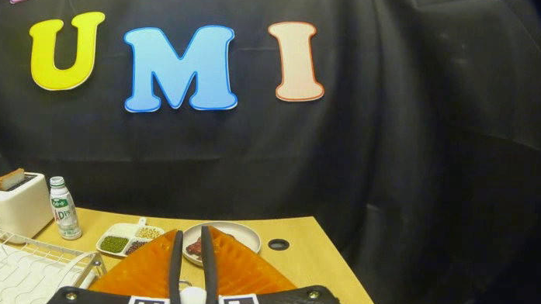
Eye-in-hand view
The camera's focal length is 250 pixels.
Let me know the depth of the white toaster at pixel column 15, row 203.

35.5cm

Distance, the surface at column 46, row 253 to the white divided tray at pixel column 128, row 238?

22.2cm

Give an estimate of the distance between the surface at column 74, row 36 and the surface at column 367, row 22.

101.0cm

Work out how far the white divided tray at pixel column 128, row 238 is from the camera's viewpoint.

53.5cm

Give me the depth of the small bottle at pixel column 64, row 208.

44.6cm

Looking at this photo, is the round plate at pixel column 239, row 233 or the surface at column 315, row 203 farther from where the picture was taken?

the surface at column 315, row 203

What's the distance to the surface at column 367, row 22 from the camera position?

75.8cm

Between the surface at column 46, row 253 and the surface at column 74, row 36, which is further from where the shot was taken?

the surface at column 74, row 36

